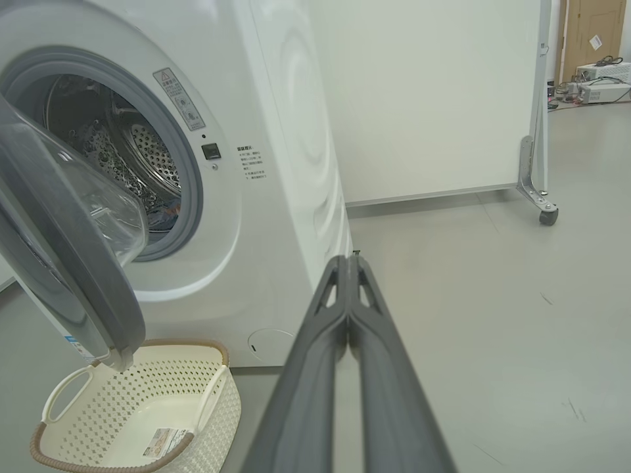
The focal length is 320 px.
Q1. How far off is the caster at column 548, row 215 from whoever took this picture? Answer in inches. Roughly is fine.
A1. 37

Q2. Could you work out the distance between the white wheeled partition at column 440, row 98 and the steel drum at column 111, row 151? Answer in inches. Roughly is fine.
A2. 34

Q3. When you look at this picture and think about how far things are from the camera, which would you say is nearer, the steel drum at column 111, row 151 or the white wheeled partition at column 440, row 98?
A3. steel drum

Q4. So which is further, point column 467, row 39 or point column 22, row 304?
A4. point column 22, row 304

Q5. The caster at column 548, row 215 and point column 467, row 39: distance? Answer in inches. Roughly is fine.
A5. 22

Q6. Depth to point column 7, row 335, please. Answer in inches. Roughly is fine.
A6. 41

